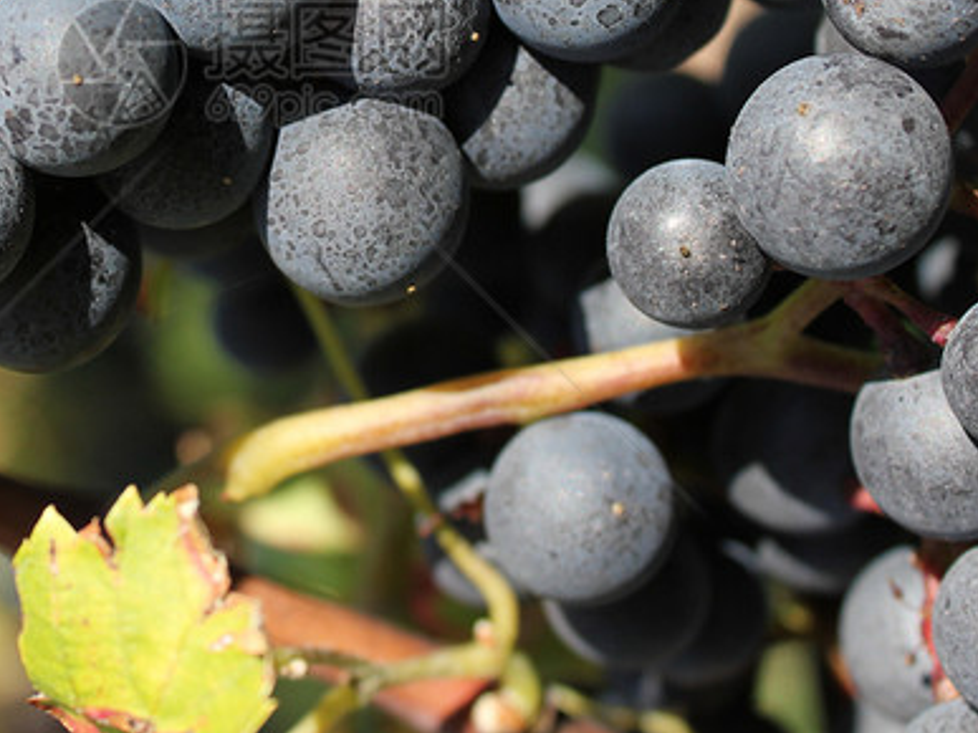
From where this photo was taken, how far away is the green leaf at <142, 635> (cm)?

around 14.1 cm

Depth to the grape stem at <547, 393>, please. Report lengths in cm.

around 15.3 cm

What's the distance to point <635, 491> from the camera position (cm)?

around 15.1 cm

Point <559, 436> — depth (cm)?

around 15.4 cm

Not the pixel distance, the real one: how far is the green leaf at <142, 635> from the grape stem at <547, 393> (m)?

around 0.032 m

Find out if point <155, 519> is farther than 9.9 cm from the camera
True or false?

true

